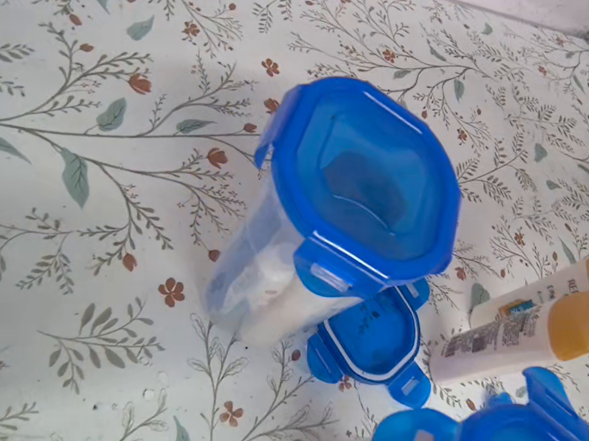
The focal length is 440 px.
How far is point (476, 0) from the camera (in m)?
0.579
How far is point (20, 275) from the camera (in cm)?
24.3
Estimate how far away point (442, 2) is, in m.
0.515
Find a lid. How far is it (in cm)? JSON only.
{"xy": [363, 171], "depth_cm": 19.1}
